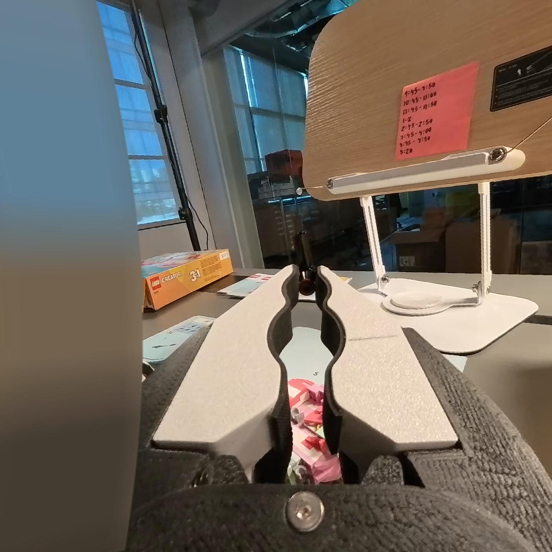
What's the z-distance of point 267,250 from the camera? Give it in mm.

4263 mm from the camera.

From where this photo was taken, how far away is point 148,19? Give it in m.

Depth: 3.439 m.

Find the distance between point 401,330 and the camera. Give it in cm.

It's about 9.0 cm away.

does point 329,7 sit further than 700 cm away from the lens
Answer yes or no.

no

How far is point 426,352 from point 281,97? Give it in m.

Estimated: 5.736 m.

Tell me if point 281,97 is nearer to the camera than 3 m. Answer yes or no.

no

